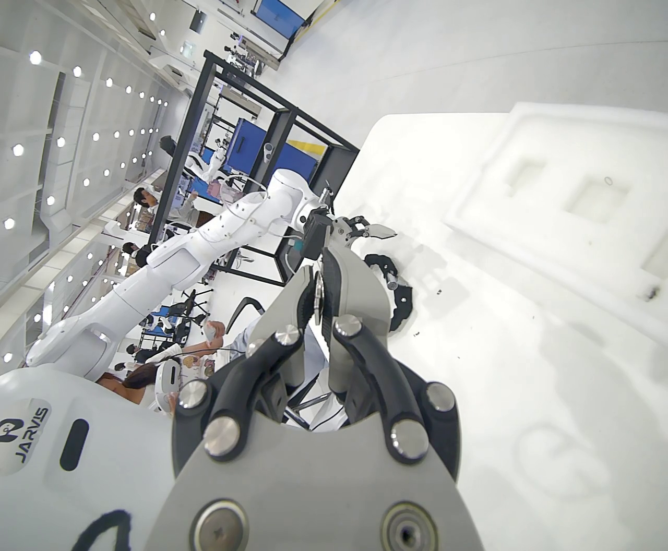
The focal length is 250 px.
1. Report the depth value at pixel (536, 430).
26 centimetres
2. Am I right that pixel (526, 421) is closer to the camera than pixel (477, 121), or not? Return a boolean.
True
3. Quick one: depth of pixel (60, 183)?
408 centimetres
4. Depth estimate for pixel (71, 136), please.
392 centimetres
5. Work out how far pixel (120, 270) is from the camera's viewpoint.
555 centimetres
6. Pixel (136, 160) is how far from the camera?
565 centimetres
